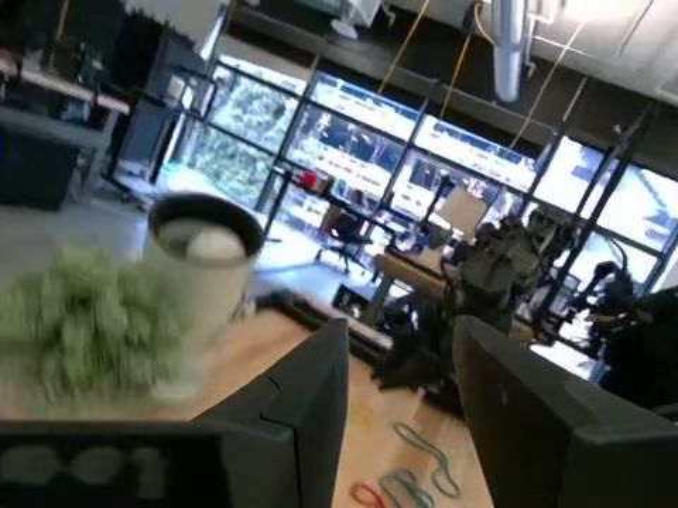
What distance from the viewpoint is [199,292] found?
16.63 inches

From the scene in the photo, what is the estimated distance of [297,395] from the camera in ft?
0.22

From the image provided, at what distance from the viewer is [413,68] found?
13.659 ft

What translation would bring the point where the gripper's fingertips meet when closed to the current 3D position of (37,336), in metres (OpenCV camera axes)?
(-0.220, 0.036, 0.210)

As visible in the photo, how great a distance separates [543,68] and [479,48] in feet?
1.88

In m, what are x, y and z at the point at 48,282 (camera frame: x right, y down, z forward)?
(-0.208, 0.021, 0.339)

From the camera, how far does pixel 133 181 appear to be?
170.83 inches

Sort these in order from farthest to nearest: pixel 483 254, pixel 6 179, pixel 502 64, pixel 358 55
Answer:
pixel 358 55 → pixel 502 64 → pixel 6 179 → pixel 483 254

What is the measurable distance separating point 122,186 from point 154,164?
0.54 meters

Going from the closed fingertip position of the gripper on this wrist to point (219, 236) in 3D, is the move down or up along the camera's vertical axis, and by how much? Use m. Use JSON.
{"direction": "up", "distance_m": 0.037}

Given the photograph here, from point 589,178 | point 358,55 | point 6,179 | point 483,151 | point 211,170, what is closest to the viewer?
point 6,179

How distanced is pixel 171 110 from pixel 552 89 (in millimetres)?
3443

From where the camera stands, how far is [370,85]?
14.193ft

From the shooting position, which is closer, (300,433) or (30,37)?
(300,433)

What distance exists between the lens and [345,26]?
425.7cm

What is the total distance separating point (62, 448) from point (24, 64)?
12.100 feet

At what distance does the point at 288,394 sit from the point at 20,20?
389.5 centimetres

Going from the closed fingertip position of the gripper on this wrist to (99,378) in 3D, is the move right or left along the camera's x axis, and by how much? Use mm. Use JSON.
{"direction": "left", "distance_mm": 186}

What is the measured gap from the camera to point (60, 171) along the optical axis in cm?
310.7

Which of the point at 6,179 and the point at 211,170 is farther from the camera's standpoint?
the point at 211,170

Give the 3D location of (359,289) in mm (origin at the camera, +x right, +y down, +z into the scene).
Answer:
(121, 208, 2627)

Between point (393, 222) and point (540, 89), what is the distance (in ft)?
5.59

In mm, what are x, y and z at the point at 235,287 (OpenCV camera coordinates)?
(-98, 32, 442)

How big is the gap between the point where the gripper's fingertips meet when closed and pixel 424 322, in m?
0.50

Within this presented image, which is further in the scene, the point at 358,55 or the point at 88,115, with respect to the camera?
the point at 358,55

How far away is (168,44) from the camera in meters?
4.09

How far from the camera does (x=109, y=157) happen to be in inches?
162.68
